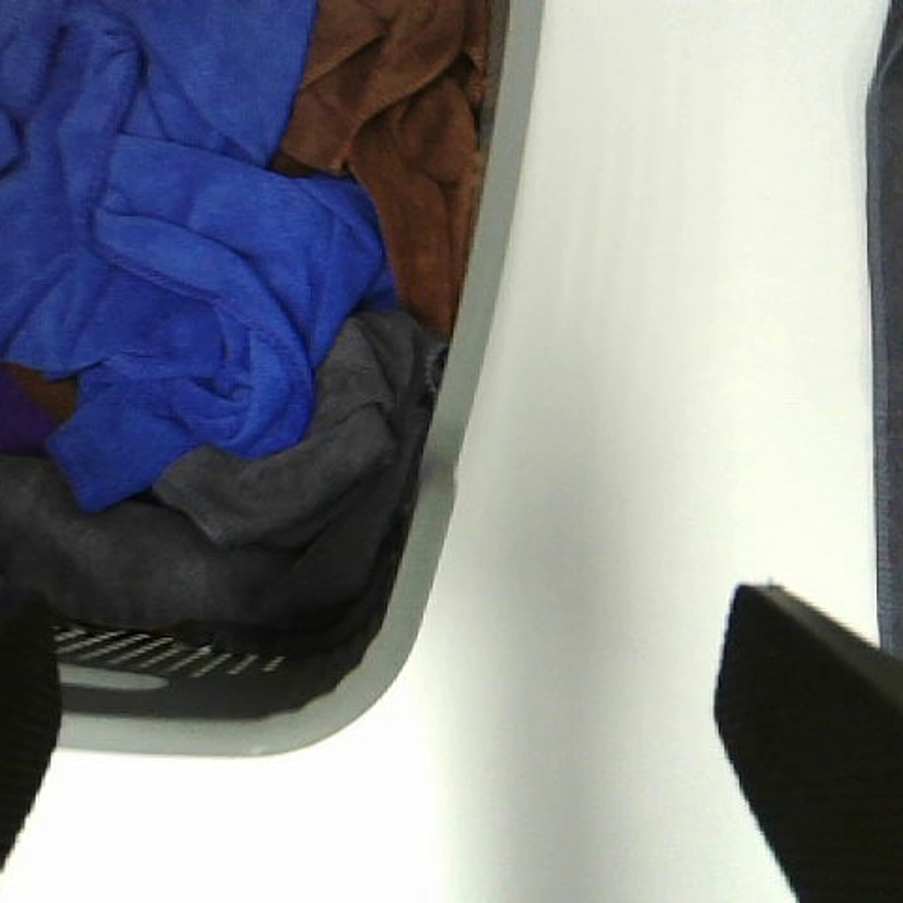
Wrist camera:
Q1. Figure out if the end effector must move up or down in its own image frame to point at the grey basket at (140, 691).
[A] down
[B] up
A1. [A] down

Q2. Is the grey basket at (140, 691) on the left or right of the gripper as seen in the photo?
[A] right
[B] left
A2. [B] left

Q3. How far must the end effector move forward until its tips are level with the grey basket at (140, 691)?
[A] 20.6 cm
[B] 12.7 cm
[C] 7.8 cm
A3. [B] 12.7 cm

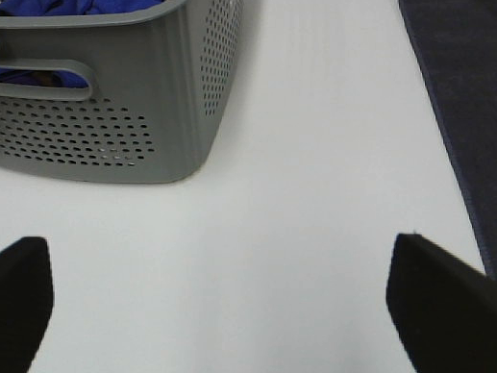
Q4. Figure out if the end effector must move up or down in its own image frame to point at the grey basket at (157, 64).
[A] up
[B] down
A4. [A] up

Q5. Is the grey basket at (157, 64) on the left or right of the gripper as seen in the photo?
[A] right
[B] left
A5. [B] left

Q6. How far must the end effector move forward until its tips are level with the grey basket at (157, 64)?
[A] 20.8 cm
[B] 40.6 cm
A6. [A] 20.8 cm

